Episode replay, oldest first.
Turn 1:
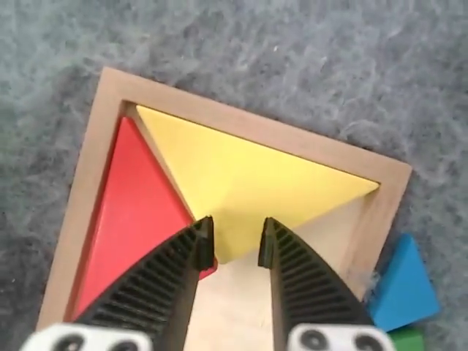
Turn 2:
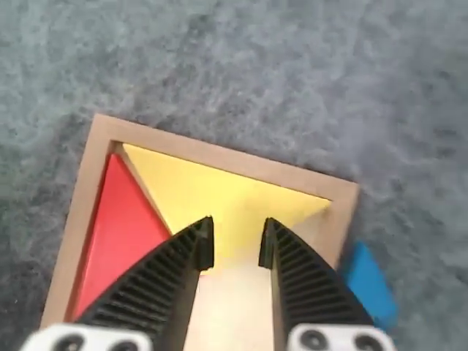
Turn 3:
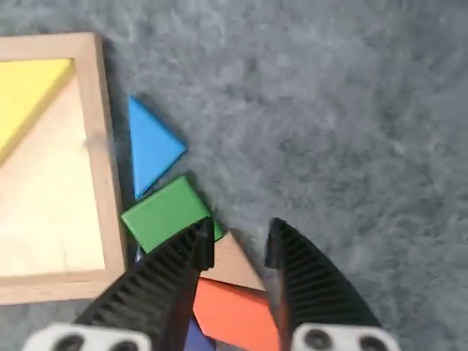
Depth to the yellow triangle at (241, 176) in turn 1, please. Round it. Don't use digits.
Thirteen centimetres.

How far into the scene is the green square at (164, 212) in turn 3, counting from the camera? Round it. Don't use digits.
Fifteen centimetres.

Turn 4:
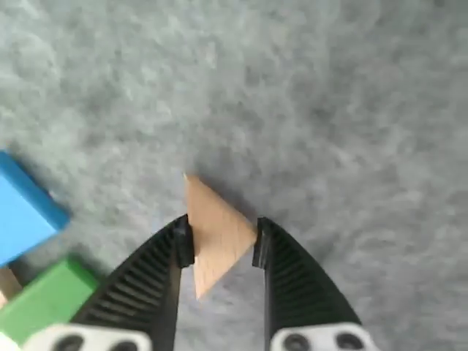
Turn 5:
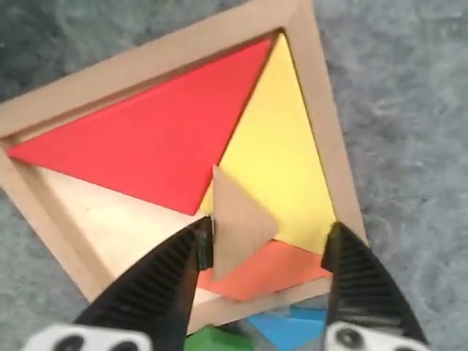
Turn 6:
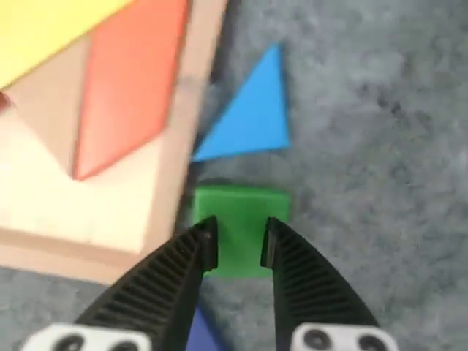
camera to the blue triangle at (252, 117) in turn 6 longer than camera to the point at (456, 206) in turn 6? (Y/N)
N.

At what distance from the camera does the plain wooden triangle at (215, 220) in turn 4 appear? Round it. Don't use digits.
Eleven centimetres.

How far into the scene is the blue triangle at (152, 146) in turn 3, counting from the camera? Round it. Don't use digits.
Fifteen centimetres.

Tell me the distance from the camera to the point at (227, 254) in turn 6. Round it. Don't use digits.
Twelve centimetres.

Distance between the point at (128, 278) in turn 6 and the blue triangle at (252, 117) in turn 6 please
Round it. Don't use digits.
Six centimetres.

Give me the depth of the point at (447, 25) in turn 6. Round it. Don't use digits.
Eleven centimetres.

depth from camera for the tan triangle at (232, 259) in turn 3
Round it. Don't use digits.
Sixteen centimetres.

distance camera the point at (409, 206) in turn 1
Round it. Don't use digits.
Fourteen centimetres.

